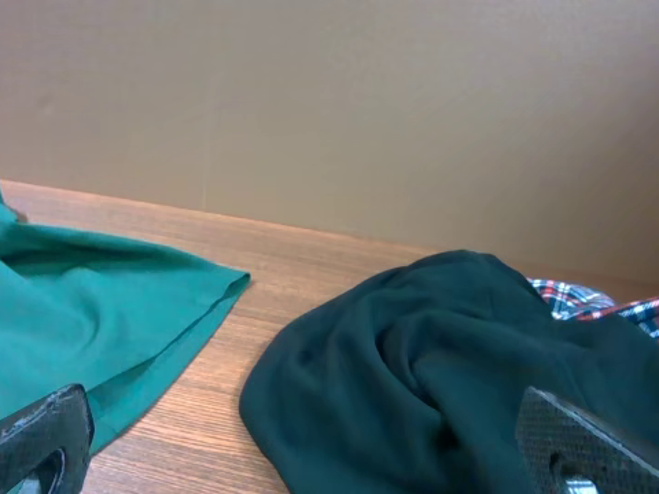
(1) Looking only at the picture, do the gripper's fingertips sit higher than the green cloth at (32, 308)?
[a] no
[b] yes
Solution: [a] no
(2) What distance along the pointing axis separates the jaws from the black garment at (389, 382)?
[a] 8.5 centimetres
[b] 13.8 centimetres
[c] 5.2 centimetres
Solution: [b] 13.8 centimetres
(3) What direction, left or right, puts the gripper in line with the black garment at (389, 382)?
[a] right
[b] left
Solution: [a] right
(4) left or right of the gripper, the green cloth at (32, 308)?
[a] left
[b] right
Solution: [a] left
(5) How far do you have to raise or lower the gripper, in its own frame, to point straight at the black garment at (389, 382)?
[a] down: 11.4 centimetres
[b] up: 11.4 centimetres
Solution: [a] down: 11.4 centimetres
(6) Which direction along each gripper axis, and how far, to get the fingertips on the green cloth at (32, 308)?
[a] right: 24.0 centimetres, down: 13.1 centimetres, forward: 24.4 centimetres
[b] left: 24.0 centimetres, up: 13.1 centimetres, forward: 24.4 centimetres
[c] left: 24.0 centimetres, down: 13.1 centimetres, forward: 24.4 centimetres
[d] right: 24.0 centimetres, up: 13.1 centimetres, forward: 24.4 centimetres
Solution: [c] left: 24.0 centimetres, down: 13.1 centimetres, forward: 24.4 centimetres
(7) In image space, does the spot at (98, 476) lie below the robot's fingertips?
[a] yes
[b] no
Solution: [a] yes
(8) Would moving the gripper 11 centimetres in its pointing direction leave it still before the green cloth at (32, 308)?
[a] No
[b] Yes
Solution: [b] Yes
